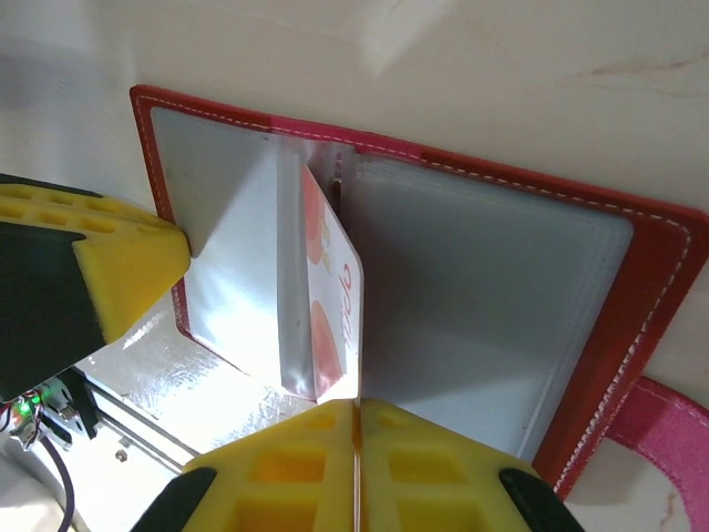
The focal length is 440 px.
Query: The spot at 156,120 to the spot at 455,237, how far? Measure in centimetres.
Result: About 10.4 centimetres.
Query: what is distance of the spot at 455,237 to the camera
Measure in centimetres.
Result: About 10.1 centimetres.
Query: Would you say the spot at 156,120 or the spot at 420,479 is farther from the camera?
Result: The spot at 156,120.
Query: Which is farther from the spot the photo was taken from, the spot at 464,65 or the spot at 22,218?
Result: The spot at 22,218.
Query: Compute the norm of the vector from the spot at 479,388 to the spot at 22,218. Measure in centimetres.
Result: About 13.9 centimetres.
